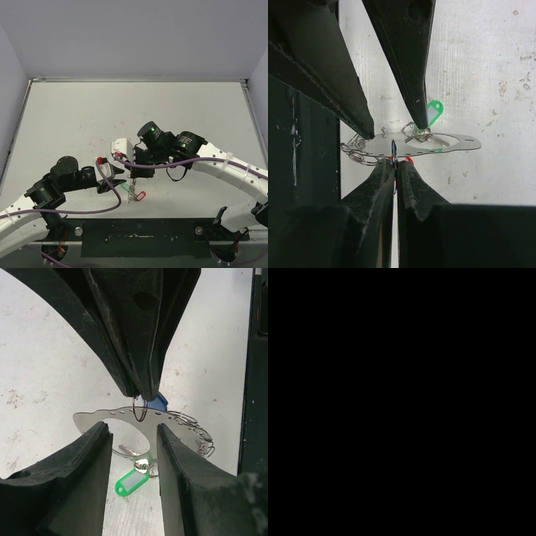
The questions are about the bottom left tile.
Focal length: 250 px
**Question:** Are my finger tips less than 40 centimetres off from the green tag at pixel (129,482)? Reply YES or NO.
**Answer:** YES

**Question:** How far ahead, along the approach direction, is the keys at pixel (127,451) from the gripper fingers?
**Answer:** About 0.080 metres, forward only.

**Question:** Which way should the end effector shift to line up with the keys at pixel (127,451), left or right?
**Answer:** Left.

